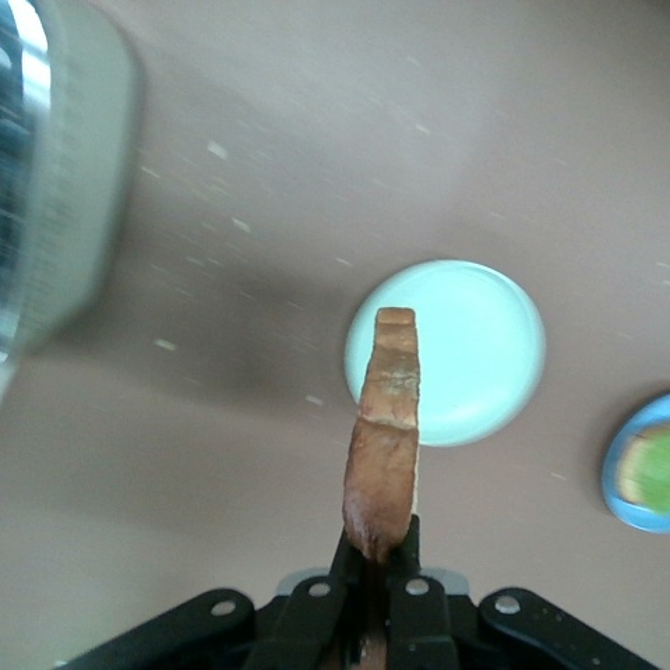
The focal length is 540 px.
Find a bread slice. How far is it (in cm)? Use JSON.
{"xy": [380, 468], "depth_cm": 13.9}
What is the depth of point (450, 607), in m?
0.116
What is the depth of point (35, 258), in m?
0.301
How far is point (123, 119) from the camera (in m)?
0.377
